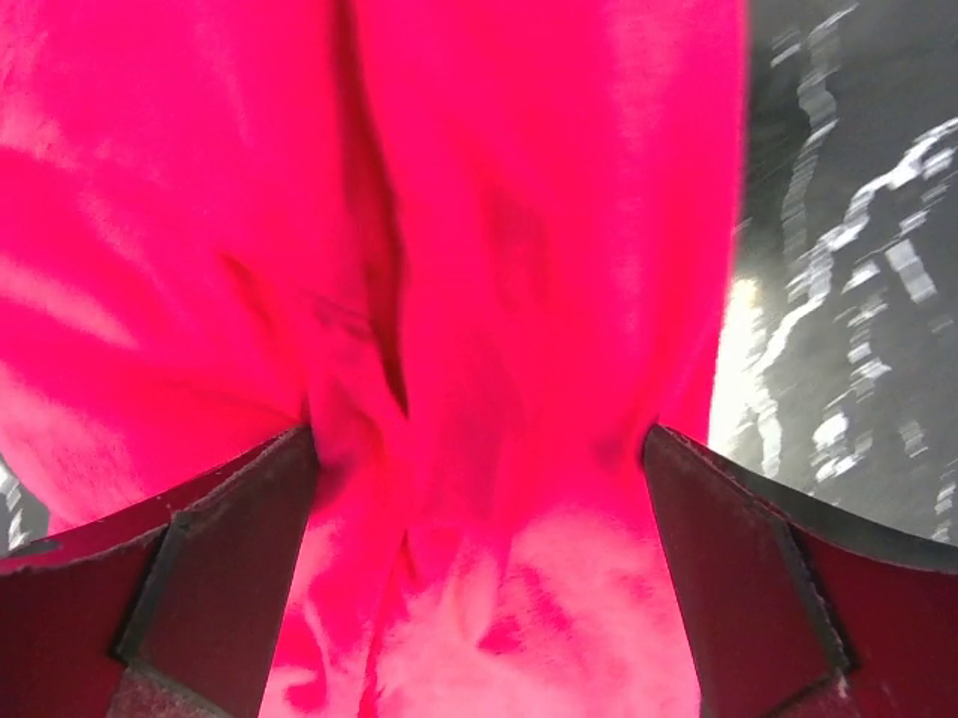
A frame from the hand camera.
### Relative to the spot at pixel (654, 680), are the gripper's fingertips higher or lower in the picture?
higher

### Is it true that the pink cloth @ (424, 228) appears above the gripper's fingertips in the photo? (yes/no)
yes

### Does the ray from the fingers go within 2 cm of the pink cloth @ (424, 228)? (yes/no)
no

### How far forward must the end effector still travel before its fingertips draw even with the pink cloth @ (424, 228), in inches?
about 0.9 in

